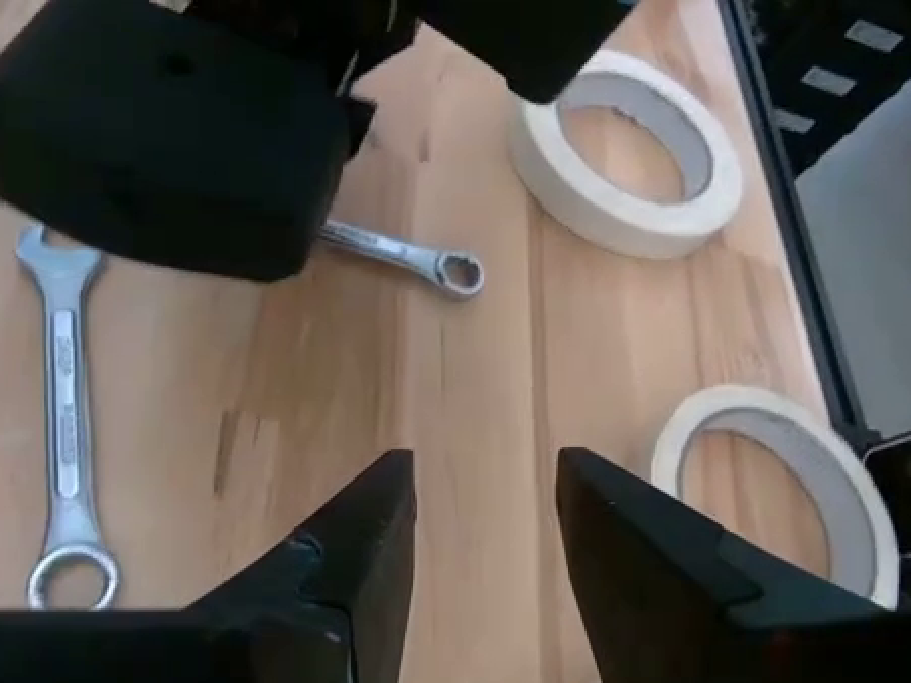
(1) If this photo were printed on thin paper, held up to a light and viewed from the back, on which side would the tape roll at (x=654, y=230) be: left or right?
Solution: left
(2) Suppose a grasp at the current spot misses the tape roll. Seen from the camera, which side of the tape roll did the empty grasp land on, left or right?
Solution: left
